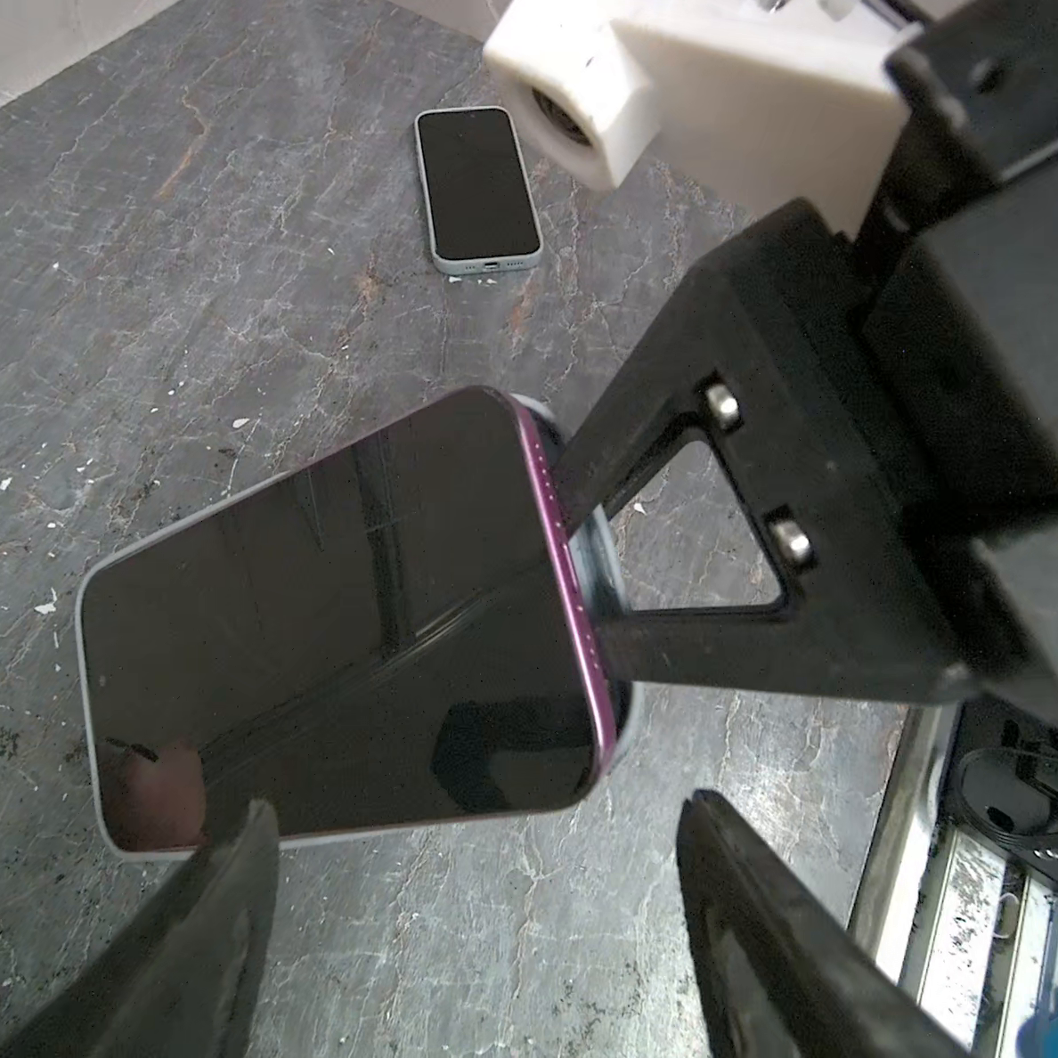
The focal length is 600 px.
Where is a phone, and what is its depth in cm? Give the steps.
Position in the image: (485, 236)
Edge pixels: (424, 197), (526, 182)
Size in pixels = sqrt((526 - 424)^2 + (197 - 182)^2) = 103 px
Real size ≈ 7.3 cm
Distance = focal length * real size / size in pixels = 600 * 7.3 / 103 = 42.5 cm
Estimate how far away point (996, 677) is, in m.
0.072
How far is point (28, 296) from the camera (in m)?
0.376
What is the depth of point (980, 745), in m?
0.265
